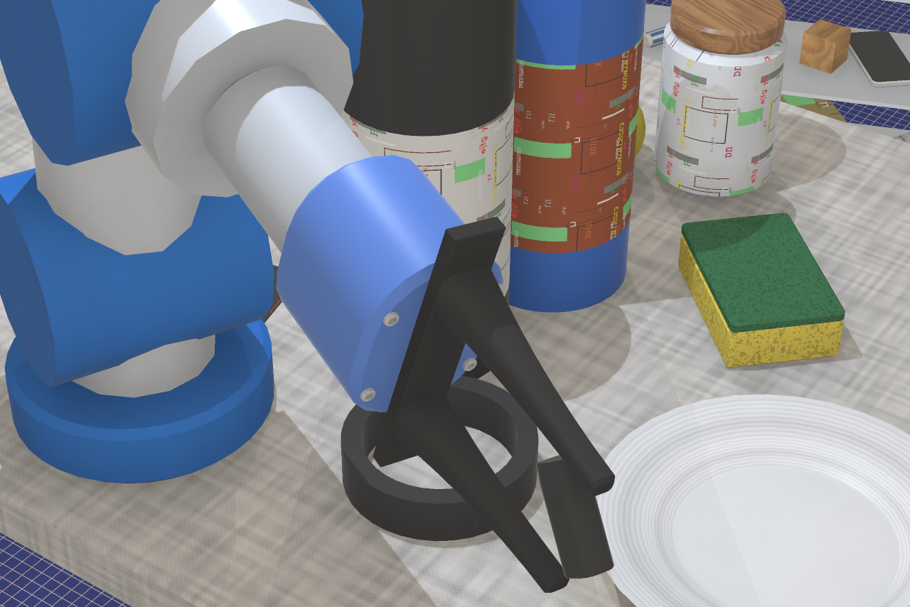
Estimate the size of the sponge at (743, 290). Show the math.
Actual size: about 7.3 cm
Edges: (693, 297), (827, 281)
Size in pixels = sqrt((827 - 693)^2 + (297 - 281)^2) = 135 px
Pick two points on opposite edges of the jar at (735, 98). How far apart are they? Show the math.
Actual size: about 7.0 cm
Edges: (659, 92), (779, 102)
Size in pixels = sqrt((779 - 659)^2 + (102 - 92)^2) = 120 px
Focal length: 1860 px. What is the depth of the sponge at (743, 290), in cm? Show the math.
Distance from the camera = focal length * actual size / size in pixels = 1860 * 7.3 / 135 = 100.6 cm
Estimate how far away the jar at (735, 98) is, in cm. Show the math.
Distance from the camera = focal length * actual size / size in pixels = 1860 * 7.0 / 120 = 108.5 cm
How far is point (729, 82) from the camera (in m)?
1.06
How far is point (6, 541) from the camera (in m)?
2.05
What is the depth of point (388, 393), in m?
0.60
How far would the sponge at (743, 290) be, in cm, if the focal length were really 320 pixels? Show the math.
Distance from the camera = focal length * actual size / size in pixels = 320 * 7.3 / 135 = 17.3 cm
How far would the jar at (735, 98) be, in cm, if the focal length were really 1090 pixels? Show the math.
Distance from the camera = focal length * actual size / size in pixels = 1090 * 7.0 / 120 = 63.6 cm
